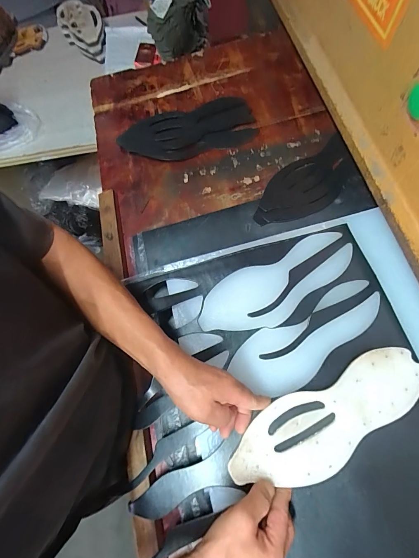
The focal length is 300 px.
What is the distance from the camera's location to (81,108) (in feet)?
3.166

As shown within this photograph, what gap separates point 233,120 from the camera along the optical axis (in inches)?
24.91

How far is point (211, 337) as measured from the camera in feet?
1.610

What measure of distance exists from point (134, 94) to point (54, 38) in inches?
23.42

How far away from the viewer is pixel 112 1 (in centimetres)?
178.6

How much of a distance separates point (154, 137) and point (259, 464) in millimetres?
629

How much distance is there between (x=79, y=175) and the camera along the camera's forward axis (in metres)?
1.215

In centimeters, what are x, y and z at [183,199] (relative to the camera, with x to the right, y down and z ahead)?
(-5.2, -16.6, 60.5)

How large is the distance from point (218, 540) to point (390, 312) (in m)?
0.381

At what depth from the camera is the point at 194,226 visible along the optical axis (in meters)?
0.581

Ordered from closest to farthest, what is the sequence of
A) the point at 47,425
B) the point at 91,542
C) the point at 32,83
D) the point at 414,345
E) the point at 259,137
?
the point at 47,425, the point at 414,345, the point at 259,137, the point at 32,83, the point at 91,542

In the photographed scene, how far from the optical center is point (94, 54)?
0.938m

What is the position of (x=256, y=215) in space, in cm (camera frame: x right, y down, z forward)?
(9.1, -12.6, 57.0)

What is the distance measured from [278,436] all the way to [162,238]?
15.09 inches

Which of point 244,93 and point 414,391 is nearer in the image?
point 414,391

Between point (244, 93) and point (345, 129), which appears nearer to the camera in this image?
point (345, 129)

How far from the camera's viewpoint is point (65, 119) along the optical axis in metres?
0.944

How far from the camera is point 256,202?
0.582 m

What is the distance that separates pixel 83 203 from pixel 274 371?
107.0 cm

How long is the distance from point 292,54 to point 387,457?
83.4 cm

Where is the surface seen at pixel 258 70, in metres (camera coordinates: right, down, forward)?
(0.120, -0.508, 0.687)

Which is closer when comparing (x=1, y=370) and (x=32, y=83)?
(x=1, y=370)

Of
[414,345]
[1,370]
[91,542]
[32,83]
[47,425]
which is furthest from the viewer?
[91,542]
